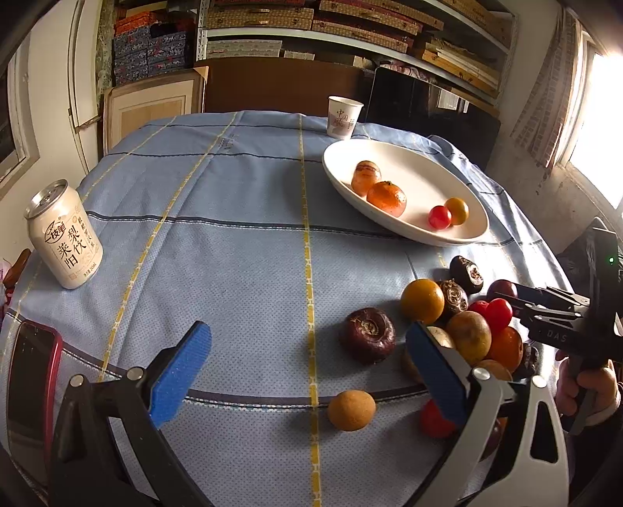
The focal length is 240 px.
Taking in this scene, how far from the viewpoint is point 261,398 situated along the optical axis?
0.433 ft

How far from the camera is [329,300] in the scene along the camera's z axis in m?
0.190

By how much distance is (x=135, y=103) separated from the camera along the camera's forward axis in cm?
82.9

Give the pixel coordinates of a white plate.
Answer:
(460, 234)

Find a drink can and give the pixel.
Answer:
(64,234)

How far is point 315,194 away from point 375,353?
204 millimetres

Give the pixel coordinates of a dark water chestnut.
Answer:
(368, 334)

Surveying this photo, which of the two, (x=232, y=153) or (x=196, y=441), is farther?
(x=232, y=153)

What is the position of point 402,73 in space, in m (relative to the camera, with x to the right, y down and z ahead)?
(0.487, -0.949, 0.897)

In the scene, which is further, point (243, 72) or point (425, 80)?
point (425, 80)

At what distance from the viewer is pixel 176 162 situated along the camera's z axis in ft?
1.011

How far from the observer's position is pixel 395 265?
22.9cm

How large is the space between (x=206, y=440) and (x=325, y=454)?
0.241 ft

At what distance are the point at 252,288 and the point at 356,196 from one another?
137 millimetres

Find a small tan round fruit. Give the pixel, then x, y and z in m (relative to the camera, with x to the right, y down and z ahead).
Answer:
(351, 405), at (0.025, 0.085, 0.118)

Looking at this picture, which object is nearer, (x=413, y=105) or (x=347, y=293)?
(x=347, y=293)

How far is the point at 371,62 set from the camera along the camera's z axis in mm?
1016

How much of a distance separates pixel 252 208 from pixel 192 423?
0.214 m

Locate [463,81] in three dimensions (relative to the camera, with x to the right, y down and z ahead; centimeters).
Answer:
(97.6, -110.3, 96.0)

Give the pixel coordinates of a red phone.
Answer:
[29,371]

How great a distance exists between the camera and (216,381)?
0.134m

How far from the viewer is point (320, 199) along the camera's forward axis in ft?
0.932
